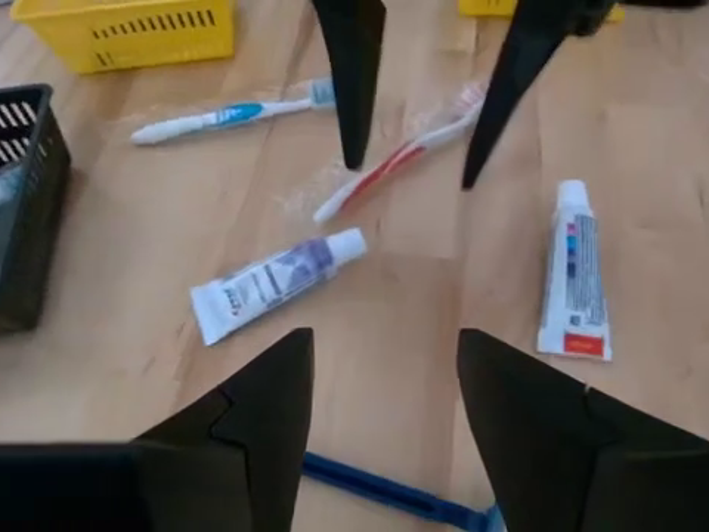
Estimate the distance that separates the white-purple toothpaste tube located at (275,284) and the spot at (263,235). 4.7 centimeters
The white-purple toothpaste tube located at (275,284) — depth? 25.3 centimeters
Distance to the spot at (31,176) exceeds distance to the spot at (229,404) by how much? 18.8 centimeters
Can you tell how far the blue-white toothbrush located at (231,114) is from the camera? 32.7 centimeters
Give me the depth of the red toothbrush located at (402,148). 30.5 centimeters
distance from the blue-white toothbrush located at (231,114) to the red toothbrush located at (402,148)? 12.1 centimeters
